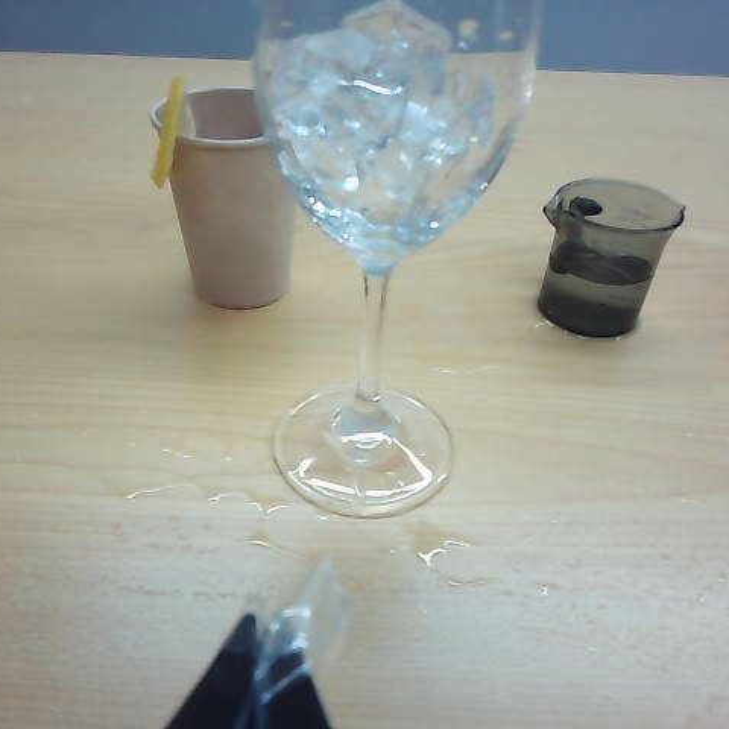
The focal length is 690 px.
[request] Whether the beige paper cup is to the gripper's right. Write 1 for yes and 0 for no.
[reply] 0
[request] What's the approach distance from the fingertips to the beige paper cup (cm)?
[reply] around 24.8 cm
